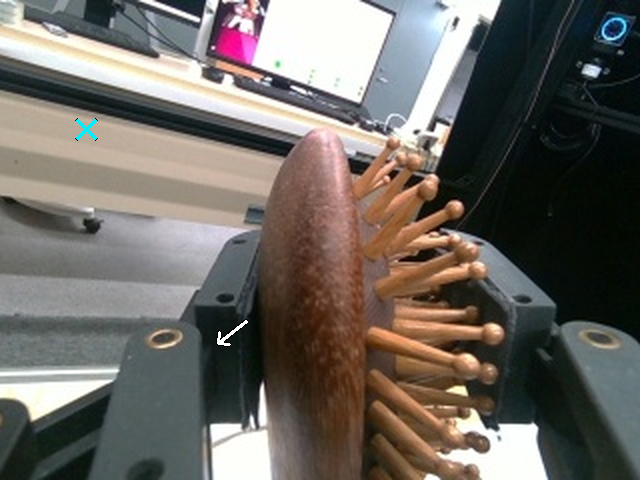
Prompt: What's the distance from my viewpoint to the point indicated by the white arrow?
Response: 3.1 inches

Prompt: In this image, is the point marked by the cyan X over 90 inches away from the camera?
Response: No

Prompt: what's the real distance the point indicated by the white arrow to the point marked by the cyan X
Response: 48.1 inches

